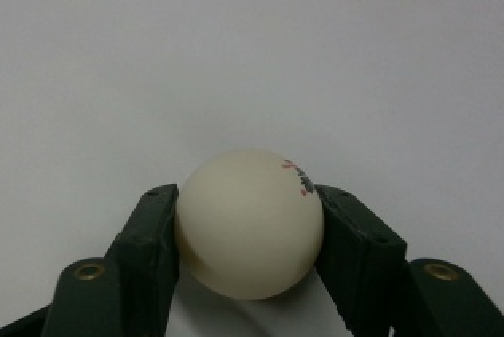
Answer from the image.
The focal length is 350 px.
Ignore everything else; how wide is the white ping-pong ball? Tell me briefly. The white ping-pong ball is approximately 3.3 centimetres in width.
How far off is the white ping-pong ball from whoever took this picture? Tell me briefly. The white ping-pong ball is at a depth of 6.9 centimetres.
